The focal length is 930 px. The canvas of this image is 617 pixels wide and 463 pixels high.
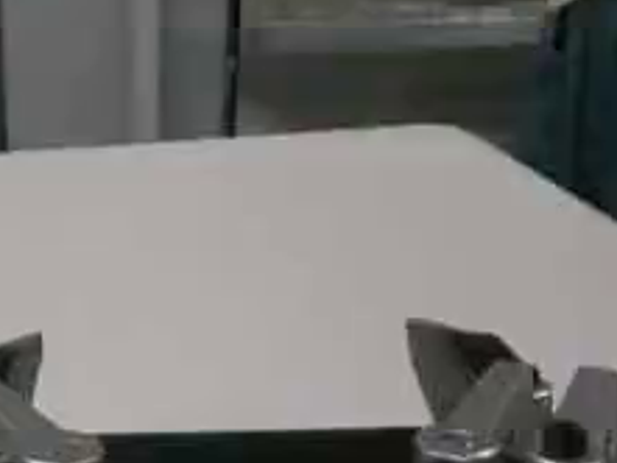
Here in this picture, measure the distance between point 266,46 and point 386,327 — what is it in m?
0.872

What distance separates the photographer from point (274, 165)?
606 millimetres

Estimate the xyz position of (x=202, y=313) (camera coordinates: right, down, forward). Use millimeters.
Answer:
(-50, 37, 427)

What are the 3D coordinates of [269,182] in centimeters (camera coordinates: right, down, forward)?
(-2.6, -3.1, 57.9)

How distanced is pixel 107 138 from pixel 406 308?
154.8 centimetres

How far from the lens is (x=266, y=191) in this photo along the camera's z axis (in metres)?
0.564

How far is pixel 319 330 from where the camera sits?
42.3 cm

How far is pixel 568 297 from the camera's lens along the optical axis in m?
0.473

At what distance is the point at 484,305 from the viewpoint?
456mm

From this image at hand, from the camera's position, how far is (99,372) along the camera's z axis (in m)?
0.377

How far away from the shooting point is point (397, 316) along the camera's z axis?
440 millimetres

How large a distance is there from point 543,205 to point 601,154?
0.874 ft

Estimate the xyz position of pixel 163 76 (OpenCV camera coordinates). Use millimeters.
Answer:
(-250, -264, 1550)

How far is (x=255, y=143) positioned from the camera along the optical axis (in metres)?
0.642

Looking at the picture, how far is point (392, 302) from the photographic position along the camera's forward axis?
451 mm
